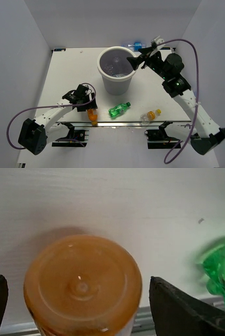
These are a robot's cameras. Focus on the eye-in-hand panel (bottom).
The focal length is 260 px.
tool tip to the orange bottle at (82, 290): 0.6 inches.
